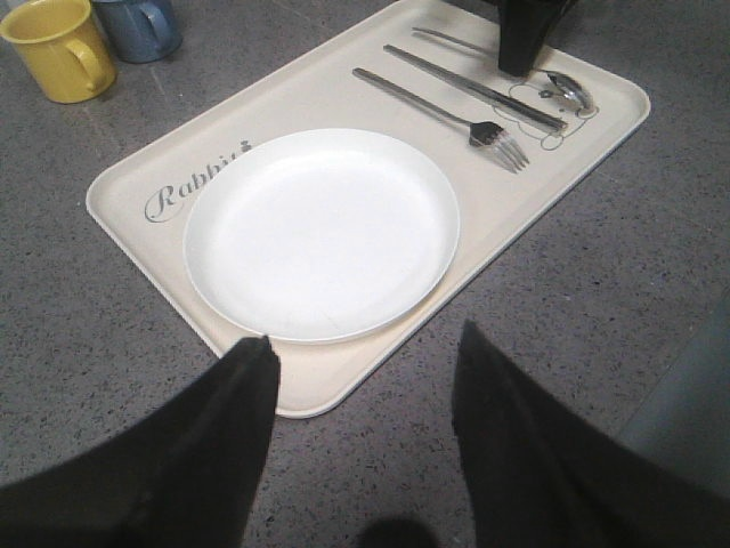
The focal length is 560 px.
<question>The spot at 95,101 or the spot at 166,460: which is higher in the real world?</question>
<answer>the spot at 166,460</answer>
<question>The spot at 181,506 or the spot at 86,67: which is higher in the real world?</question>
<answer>the spot at 181,506</answer>
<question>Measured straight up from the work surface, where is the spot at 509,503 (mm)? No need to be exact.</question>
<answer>204 millimeters</answer>
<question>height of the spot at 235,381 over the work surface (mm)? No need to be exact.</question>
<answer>213 millimeters</answer>
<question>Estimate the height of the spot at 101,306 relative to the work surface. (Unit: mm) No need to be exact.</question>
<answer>0 millimeters</answer>
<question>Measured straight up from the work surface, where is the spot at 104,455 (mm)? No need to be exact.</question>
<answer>230 millimeters</answer>
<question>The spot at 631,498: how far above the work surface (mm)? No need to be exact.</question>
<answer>228 millimeters</answer>
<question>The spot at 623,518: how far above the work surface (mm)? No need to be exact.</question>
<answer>231 millimeters</answer>
